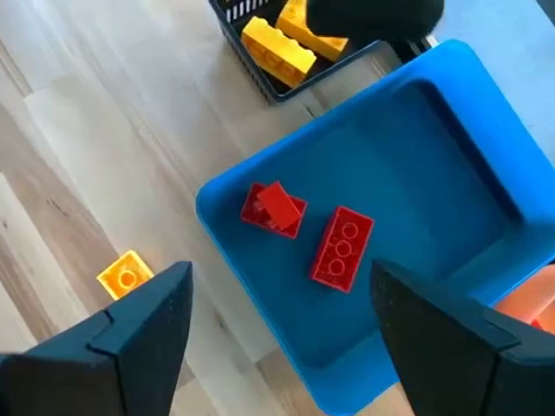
1. Along the gripper's pointing direction, how far is the fingertip plane from the blue bin at <522, 199> in mm?
Approx. 226 mm.
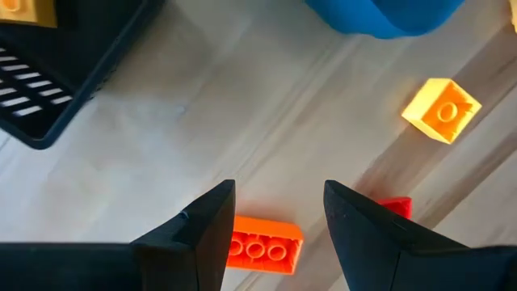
2. Along the gripper's pointing direction, how far is the fingertip plane from the orange brick at <262, 244> in mm?
Approx. 58 mm.
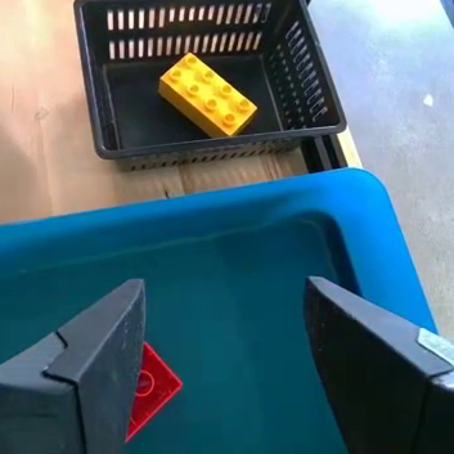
3. Along the gripper's pointing direction, how far is the fingertip plane from the red block at <153, 380> in mm?
Approx. 90 mm.
